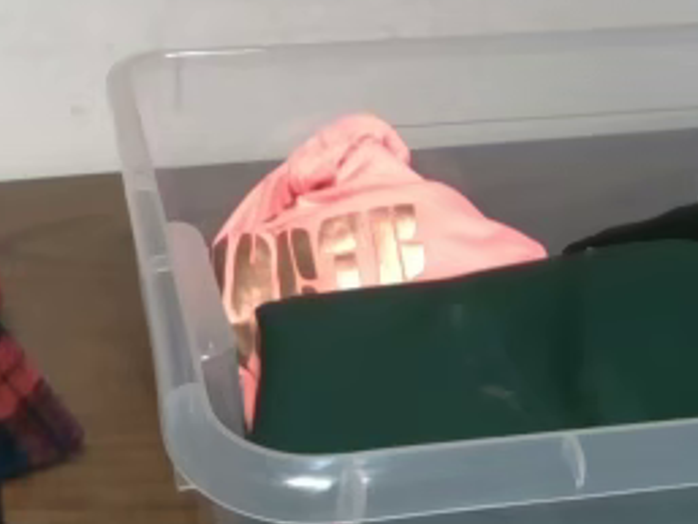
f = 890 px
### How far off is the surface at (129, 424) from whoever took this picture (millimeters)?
376 millimeters

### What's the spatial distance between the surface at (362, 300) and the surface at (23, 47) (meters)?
0.351 meters

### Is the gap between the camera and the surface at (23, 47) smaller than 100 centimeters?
yes

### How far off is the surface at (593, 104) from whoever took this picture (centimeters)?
44.6 centimeters

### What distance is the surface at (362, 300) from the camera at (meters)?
0.328 meters

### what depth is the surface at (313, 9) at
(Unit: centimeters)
60.8 centimeters

